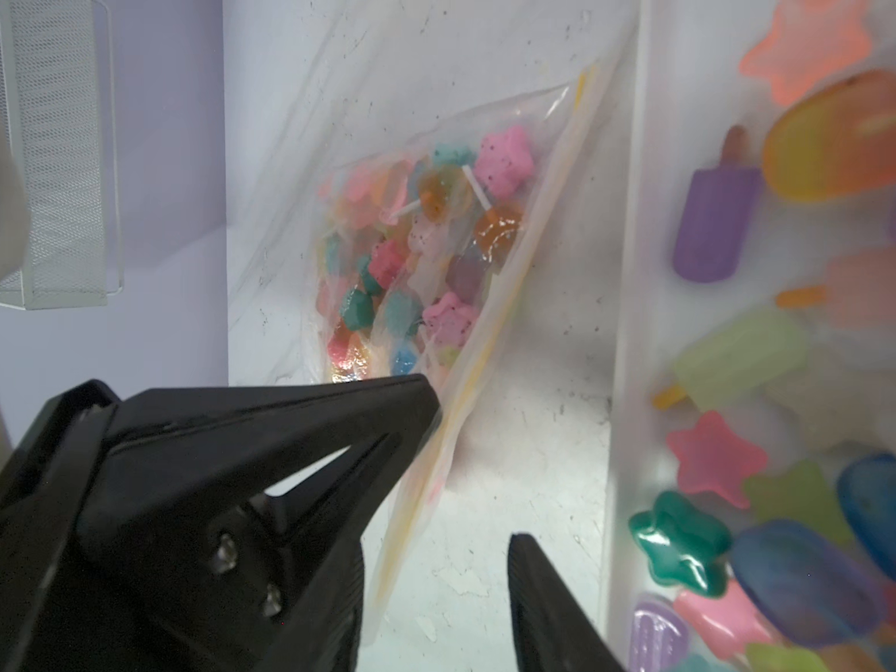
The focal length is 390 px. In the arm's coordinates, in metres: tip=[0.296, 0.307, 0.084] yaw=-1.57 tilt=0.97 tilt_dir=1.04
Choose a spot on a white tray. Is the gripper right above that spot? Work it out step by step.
White tray: at (696, 96)
Spot straight below the gripper: (582, 487)
Error right in the image ≈ 0.034 m
Error up in the image ≈ 0.110 m
Image right, in the arm's axes = (cos(yaw), sin(yaw)) = (cos(-1.57), sin(-1.57)) = (0.001, -1.000)
Image up, in the arm's axes = (-sin(yaw), cos(yaw)) = (1.000, 0.001)
Move = error right × image right + error up × image up = 0.034 × (0.001, -1.000) + 0.110 × (1.000, 0.001) = (0.110, -0.034) m
New position = tip + move = (0.296, 0.307) + (0.110, -0.034) = (0.406, 0.273) m
Distance to move = √(0.110² + (-0.034)²) = 0.115 m
Lined up (within 0.02 m)? 0.115 ≥ 0.02, so no
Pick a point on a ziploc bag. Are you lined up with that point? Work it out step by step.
Ziploc bag: at (435, 211)
Spot straight below the gripper: (582, 487)
Error right in the image ≈ -0.065 m
Error up in the image ≈ 0.101 m
Image right, in the arm's axes = (cos(yaw), sin(yaw)) = (cos(-1.57), sin(-1.57)) = (0.001, -1.000)
Image up, in the arm's axes = (-sin(yaw), cos(yaw)) = (1.000, 0.001)
Move = error right × image right + error up × image up = -0.065 × (0.001, -1.000) + 0.101 × (1.000, 0.001) = (0.101, 0.065) m
New position = tip + move = (0.296, 0.307) + (0.101, 0.065) = (0.397, 0.372) m
Distance to move = √(0.101² + 0.065²) = 0.120 m
Lined up (within 0.02 m)? 0.120 ≥ 0.02, so no
